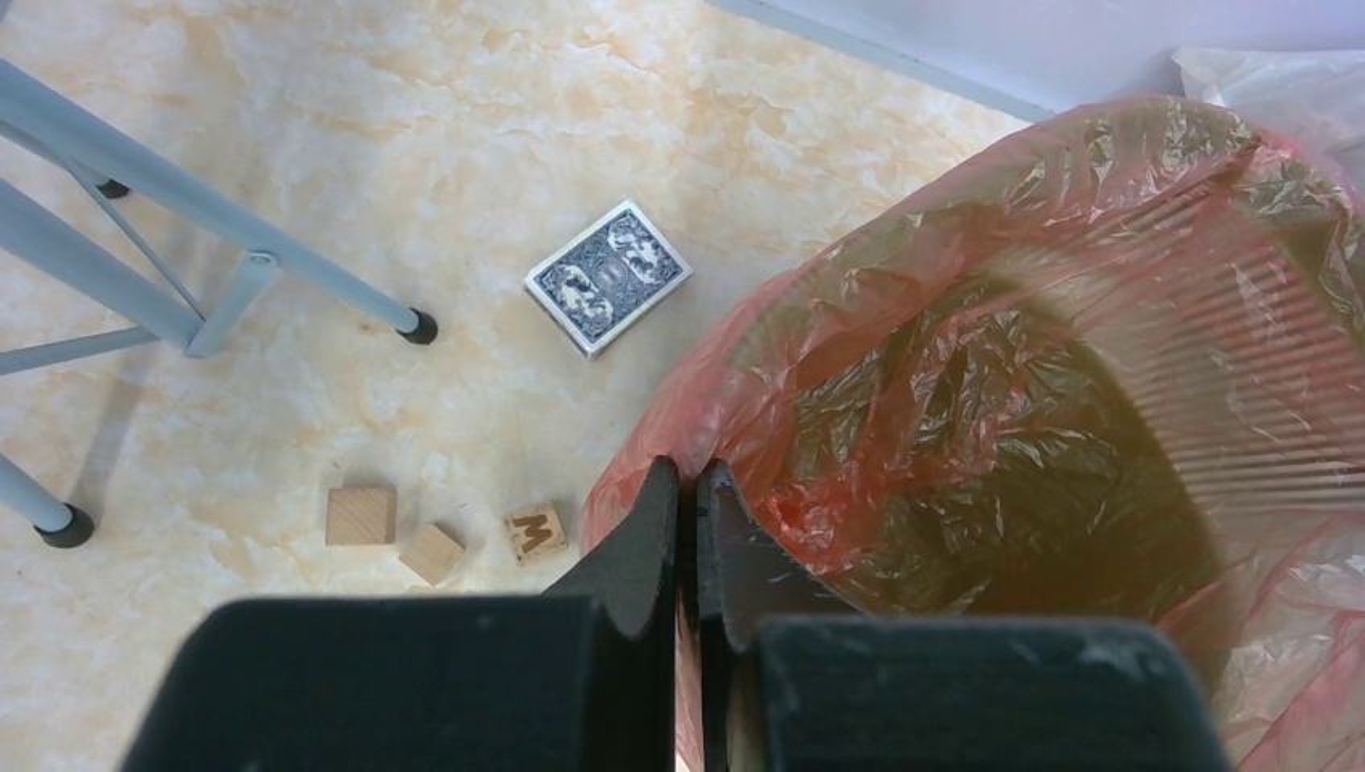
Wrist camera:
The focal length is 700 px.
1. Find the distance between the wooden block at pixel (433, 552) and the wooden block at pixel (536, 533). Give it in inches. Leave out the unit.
2.2
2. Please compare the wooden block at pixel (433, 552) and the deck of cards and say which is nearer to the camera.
wooden block
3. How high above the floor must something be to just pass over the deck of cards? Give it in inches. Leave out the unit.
0.7
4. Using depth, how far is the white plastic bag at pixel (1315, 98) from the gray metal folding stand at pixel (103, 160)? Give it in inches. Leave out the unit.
26.5
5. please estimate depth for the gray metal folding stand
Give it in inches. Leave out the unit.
7.9
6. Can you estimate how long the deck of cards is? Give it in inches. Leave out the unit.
3.5
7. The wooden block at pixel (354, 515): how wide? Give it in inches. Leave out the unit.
1.3
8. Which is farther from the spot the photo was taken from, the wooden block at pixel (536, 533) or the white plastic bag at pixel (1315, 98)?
white plastic bag
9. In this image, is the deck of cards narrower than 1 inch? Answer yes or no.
no
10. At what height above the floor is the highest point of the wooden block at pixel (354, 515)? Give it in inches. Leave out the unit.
1.1
